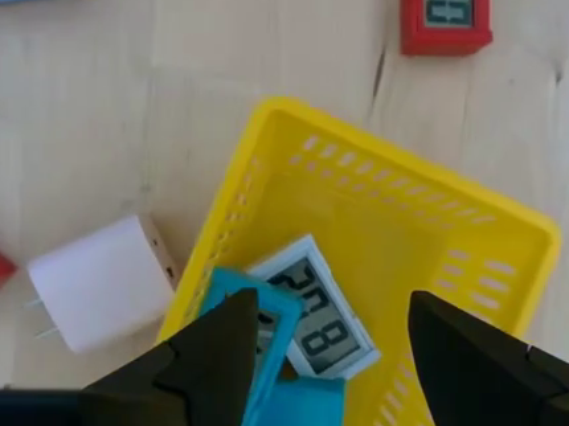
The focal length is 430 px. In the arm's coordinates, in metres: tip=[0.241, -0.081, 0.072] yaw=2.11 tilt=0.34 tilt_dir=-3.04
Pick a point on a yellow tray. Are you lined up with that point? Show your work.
Yellow tray: pixel (500, 242)
Going straight down, the gripper lands at: (294, 274)
Error right in the image ≈ 0.076 m
Error up in the image ≈ 0.013 m
Image right, in the arm's axes = (cos(yaw), sin(yaw)) = (cos(2.11), sin(2.11)) = (-0.513, 0.858)
Image up, in the arm's axes = (-sin(yaw), cos(yaw)) = (-0.858, -0.513)
Move = error right × image right + error up × image up = 0.076 × (-0.513, 0.858) + 0.013 × (-0.858, -0.513) = (-0.050, 0.059) m
Target = tip + move = (0.241, -0.081) + (-0.050, 0.059) = (0.191, -0.022) m
Length of the move = √((-0.050)² + 0.059²) = 0.077 m
Lined up (within 0.02 m)? 0.077 ≥ 0.02, so no
